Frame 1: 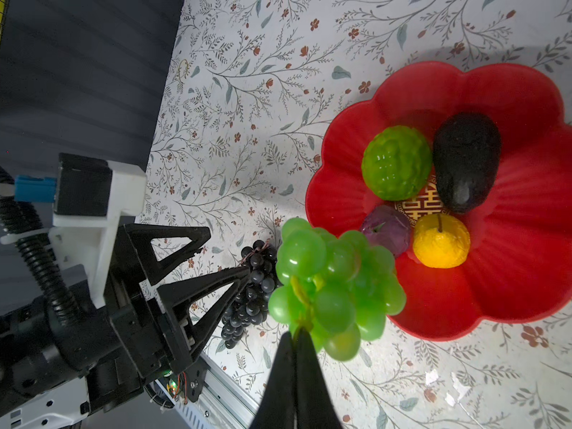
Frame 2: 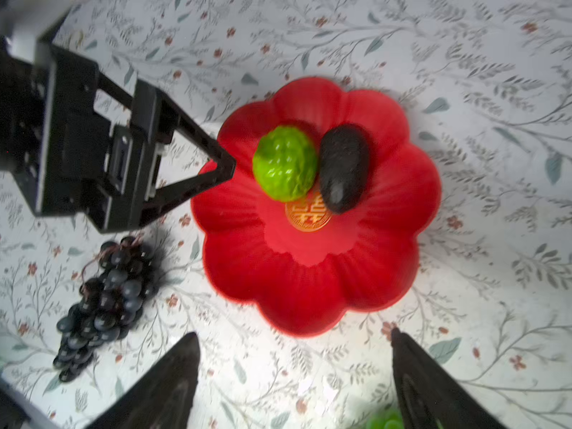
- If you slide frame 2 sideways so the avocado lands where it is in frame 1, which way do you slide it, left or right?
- Right
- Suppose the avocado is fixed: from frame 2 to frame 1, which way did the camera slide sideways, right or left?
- Left
